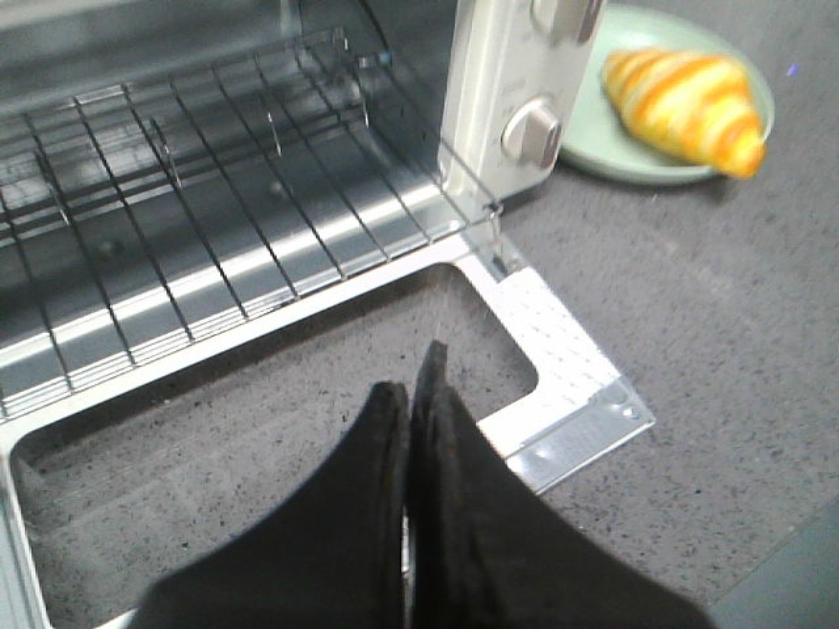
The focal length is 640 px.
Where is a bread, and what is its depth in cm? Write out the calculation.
Pixel: (684, 106)
Endpoints: (610, 102), (760, 120)
Apparent span = √((760 − 610)² + (120 − 102)²) = 151 px
Actual span ≈ 9.9 cm
Depth = focal length × actual span ÷ apparent span = 640 × 9.9 ÷ 151 = 42.0 cm
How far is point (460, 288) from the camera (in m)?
0.36
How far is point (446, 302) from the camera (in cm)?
37.0
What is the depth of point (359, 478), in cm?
8.4
